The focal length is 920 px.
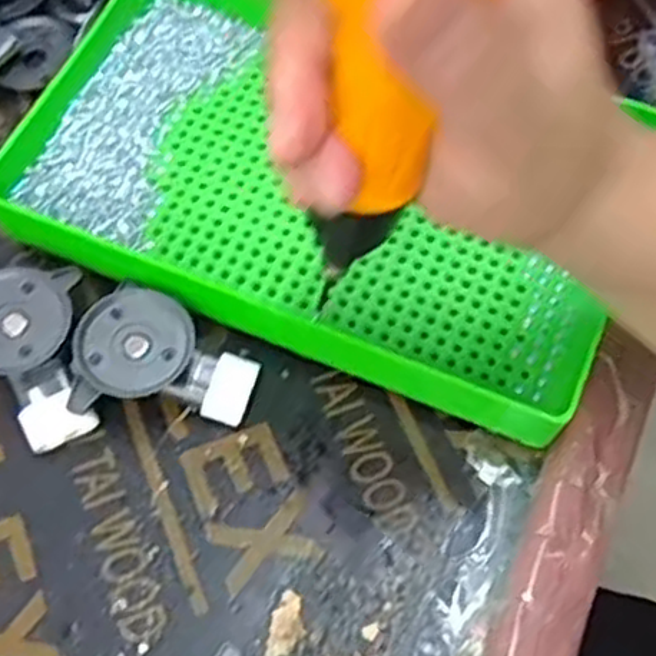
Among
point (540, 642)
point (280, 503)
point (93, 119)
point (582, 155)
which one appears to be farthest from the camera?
point (93, 119)

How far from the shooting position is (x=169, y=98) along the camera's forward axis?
418mm

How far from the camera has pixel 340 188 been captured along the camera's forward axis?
0.246 metres

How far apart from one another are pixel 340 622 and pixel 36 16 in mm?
314

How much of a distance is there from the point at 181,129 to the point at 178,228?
0.052 m

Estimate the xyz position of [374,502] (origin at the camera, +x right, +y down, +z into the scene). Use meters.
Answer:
(0.018, 0.066, 0.348)

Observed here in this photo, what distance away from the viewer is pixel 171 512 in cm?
34.8

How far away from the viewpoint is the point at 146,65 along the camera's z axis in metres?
0.421

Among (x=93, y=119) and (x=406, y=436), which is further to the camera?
(x=93, y=119)

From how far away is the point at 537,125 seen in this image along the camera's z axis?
0.215m

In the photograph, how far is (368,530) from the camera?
1.127 feet

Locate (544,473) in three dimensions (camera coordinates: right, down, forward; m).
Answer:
(0.082, 0.055, 0.345)

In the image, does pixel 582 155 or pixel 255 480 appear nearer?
pixel 582 155

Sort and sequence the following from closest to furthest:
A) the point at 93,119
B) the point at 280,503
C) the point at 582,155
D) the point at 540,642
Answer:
1. the point at 582,155
2. the point at 540,642
3. the point at 280,503
4. the point at 93,119

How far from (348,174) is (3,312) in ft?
0.572

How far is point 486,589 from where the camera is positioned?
33.1 centimetres

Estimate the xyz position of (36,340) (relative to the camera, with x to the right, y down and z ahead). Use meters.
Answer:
(-0.111, 0.005, 0.355)

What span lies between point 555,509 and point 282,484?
0.102m

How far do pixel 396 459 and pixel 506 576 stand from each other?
60 millimetres

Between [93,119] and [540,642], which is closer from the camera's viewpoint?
[540,642]

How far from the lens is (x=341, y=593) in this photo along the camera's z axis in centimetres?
33.3

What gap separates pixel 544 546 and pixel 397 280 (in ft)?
0.395

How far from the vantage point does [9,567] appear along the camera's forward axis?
33.8 centimetres
